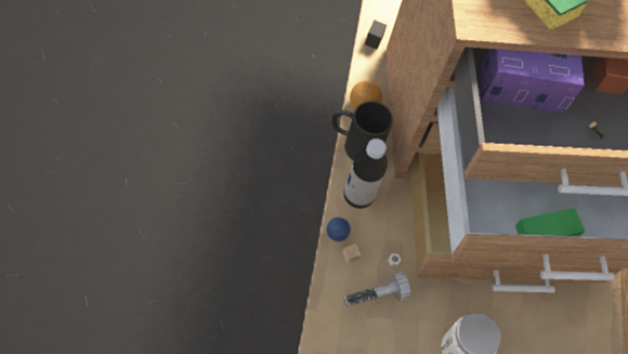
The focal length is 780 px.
[request] Give me the range from the camera to the jar at column 471, row 342.
[reply] approximately 1.22m
[request] Distance of point column 585, row 138 from the lens?
[reply] approximately 1.15m
[request] Is the bottle at column 366, row 174 or point column 60, row 40 the nearer one?
[reply] the bottle at column 366, row 174
